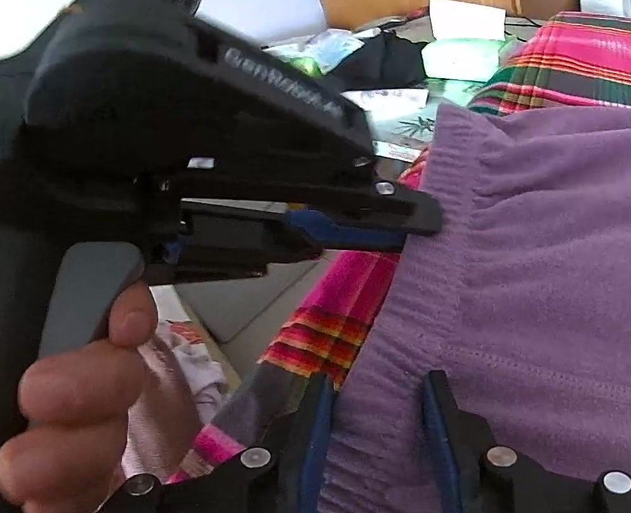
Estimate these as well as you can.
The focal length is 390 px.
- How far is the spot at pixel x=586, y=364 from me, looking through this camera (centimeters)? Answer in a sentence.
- Relative to the camera, the spot at pixel x=586, y=364 sits at a depth of 9.9 cm.
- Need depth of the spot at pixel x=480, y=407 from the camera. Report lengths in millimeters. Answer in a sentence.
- From where the picture was taken, the spot at pixel x=480, y=407 is about 106 mm away.
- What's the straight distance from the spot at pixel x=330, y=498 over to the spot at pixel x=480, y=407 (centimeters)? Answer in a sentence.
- The Euclidean distance from the spot at pixel x=330, y=498 to the spot at pixel x=480, y=407 measures 5.6 cm.
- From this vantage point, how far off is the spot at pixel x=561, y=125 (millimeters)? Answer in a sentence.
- The spot at pixel x=561, y=125 has a depth from the camera of 174 mm.
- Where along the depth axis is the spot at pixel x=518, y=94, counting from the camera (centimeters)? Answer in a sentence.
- The spot at pixel x=518, y=94 has a depth from the camera of 23.0 cm.
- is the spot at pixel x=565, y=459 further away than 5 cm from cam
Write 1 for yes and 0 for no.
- 1
